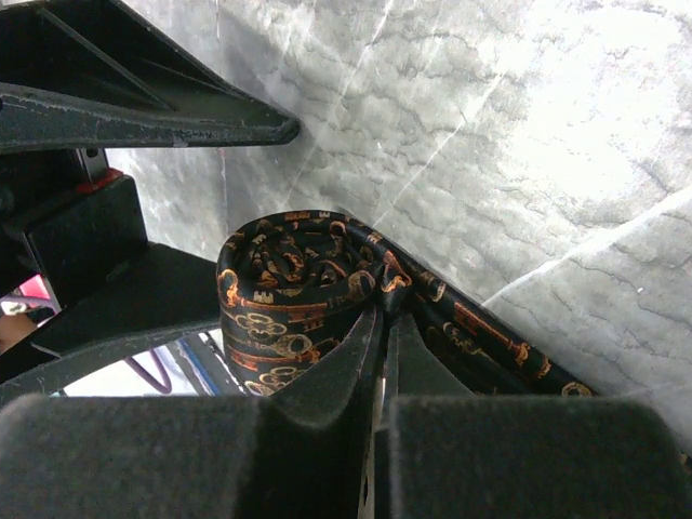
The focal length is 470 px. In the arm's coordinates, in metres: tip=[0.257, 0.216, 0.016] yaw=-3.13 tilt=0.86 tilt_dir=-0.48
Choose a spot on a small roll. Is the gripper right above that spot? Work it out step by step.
Small roll: at (293, 288)
Spot straight below the gripper: (408, 305)
Error right in the picture ≈ -0.016 m
Error up in the picture ≈ 0.013 m
Picture right, in the arm's axes = (cos(yaw), sin(yaw)) = (cos(-3.13), sin(-3.13)) = (-1.000, -0.012)
Picture up, in the arm's axes = (-sin(yaw), cos(yaw)) = (0.012, -1.000)
Move = error right · picture right + error up · picture up = -0.016 · (-1.000, -0.012) + 0.013 · (0.012, -1.000) = (0.016, -0.013) m
Goal = tip + move = (0.257, 0.216) + (0.016, -0.013) = (0.273, 0.203) m
Distance to move = √(0.016² + (-0.013)²) = 0.021 m
Lined up (within 0.02 m)? 0.021 ≥ 0.02, so no
